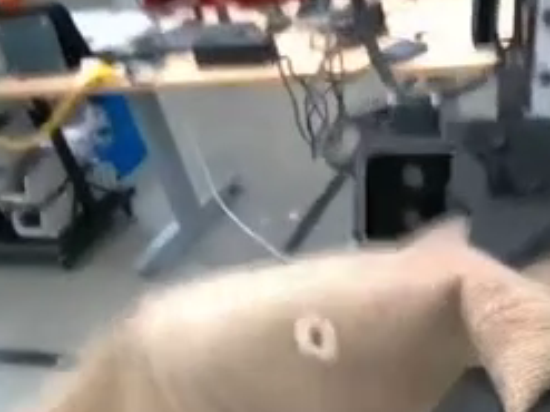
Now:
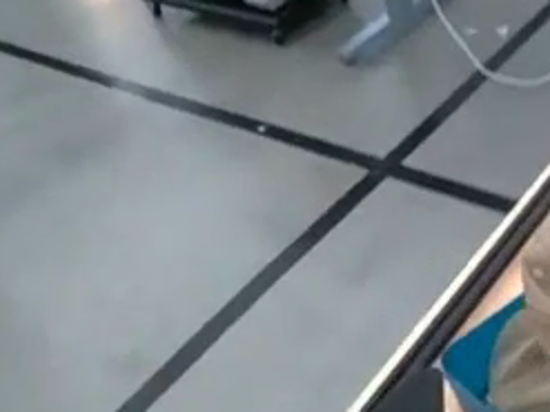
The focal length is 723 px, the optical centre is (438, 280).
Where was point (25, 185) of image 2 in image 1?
out of view
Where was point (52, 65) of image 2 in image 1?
out of view
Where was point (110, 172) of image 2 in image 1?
out of view
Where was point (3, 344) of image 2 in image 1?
out of view
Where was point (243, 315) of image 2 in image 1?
out of view
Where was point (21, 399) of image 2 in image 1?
out of view
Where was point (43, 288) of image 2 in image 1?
out of view
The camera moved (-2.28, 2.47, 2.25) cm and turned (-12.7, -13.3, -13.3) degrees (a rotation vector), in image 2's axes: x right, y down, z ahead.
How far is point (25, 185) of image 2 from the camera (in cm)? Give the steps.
Same point in image 1: out of view, so can't triangulate
Estimated depth ≈ 259.8 cm
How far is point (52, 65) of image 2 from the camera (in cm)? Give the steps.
Same point in image 1: out of view, so can't triangulate
Estimated depth ≈ 331.6 cm
